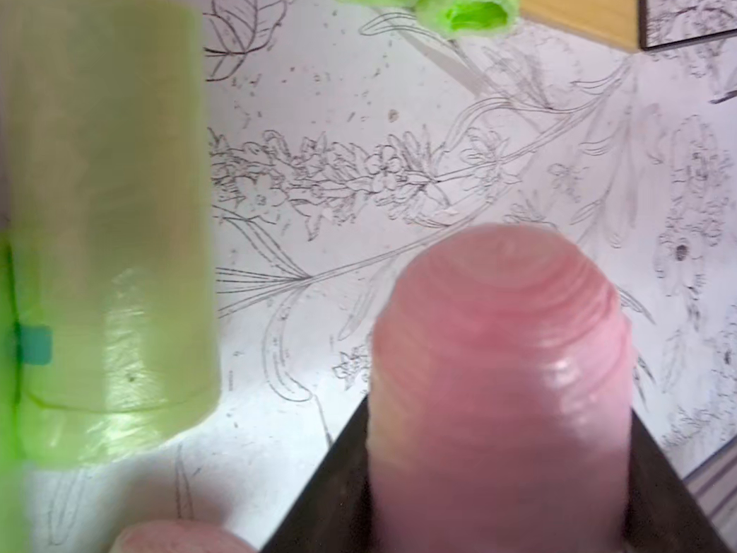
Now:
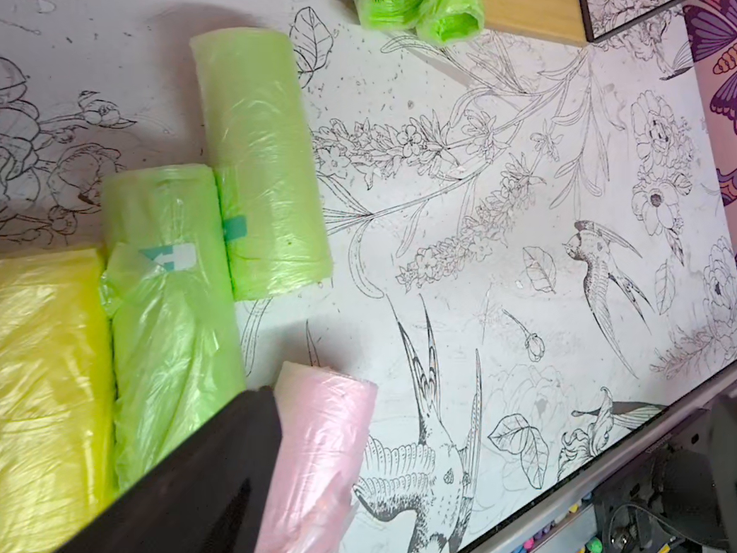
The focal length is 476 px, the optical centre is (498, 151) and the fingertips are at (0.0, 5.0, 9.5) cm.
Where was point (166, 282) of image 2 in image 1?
out of view
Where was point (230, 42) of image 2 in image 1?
[62, 10]
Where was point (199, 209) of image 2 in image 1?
out of view
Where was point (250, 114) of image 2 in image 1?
[87, 143]
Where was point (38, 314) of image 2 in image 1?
out of view
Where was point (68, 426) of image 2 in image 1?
out of view
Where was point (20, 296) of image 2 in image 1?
out of view
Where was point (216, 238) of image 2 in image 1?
out of view
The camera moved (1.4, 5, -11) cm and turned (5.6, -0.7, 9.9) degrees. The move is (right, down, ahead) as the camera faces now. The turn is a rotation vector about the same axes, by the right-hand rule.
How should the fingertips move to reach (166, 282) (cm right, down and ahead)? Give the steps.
In image 1: out of view, so can't triangulate
Depth: about 20.3 cm
Right of the camera: about -14.1 cm
Down from the camera: about 5.3 cm
Offset = (right, down, depth) - fingertips = (-14.1, 5.3, 20.3) - (0.0, 5.0, 9.5) = (-14.1, 0.3, 10.8) cm
Between the fingers? no
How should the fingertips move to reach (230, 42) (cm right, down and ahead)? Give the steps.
In image 1: (62, 10)
Lens distortion: small
Without the rotation = (62, 10) rotated by (-5.6, 0.7, -9.9) degrees = (66, 134)
Shift in x = 66 - 230 = -164 px
Pixels from centre = 66 - 498 = -432 px
Depth = (focal length * move right - pixels from centre * move ahead) / shift = (476 * 1.4 - (-432) * (-11)) / (-164) = (666.4 - 4752) / (-164) = -4085.6 / (-164) = 24.9 cm
Right of the camera: about -13.9 cm
Down from the camera: about -5.3 cm
Offset = (right, down, depth) - fingertips = (-13.9, -5.3, 24.9) - (0.0, 5.0, 9.5) = (-13.9, -10.3, 15.4) cm
Between the fingers? no
